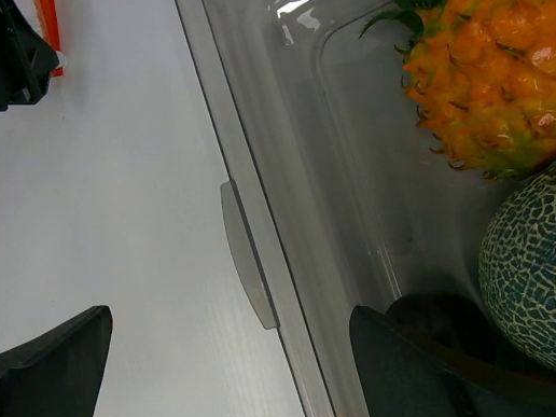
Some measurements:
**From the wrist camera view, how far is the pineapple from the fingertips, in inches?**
~6.6 inches.

